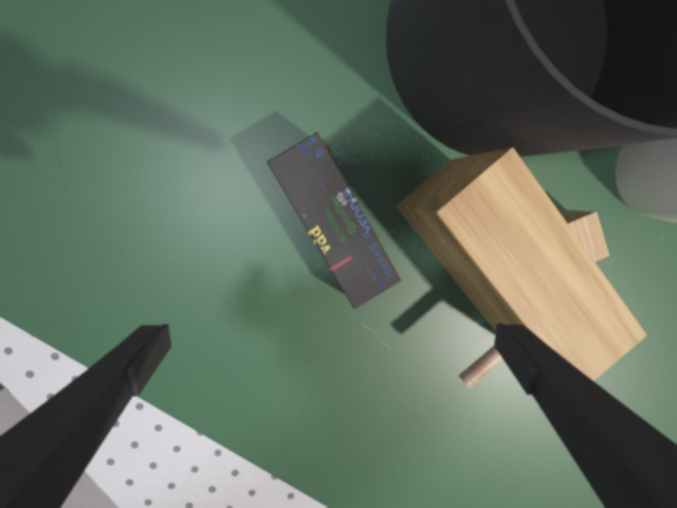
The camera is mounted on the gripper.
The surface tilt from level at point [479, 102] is 90°.
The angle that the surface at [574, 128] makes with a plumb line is 0°.
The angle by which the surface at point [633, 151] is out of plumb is 5°.
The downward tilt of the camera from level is 79°.
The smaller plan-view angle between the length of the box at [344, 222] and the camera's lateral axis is 60°.
